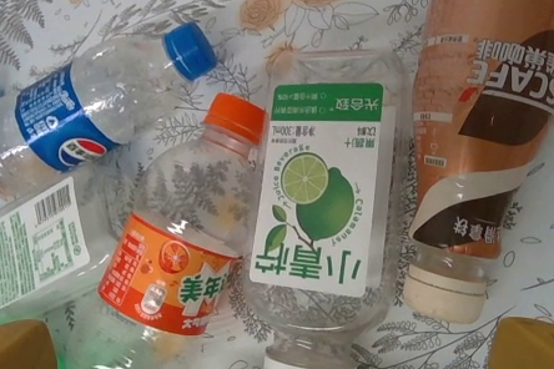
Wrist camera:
Rotating the image by a half turn, which half holds the brown coffee bottle at (492,79), left or right?
Left.
Which side of the orange-label bottle at (176,266) do I put my fingers on to slide it closer to the gripper, left or right, in the camera view?
Left.
Suppose the image is a map with north at the top. Is the brown coffee bottle at (492,79) north of the lime-label bottle at (326,228)?
Yes.
Starting at the lime-label bottle at (326,228) in the picture, which direction, left or right, leads horizontally to the orange-label bottle at (176,266)?
Left.
In the camera's view, which direction should the gripper travel to get farther from the brown coffee bottle at (492,79), left or right?
Left.
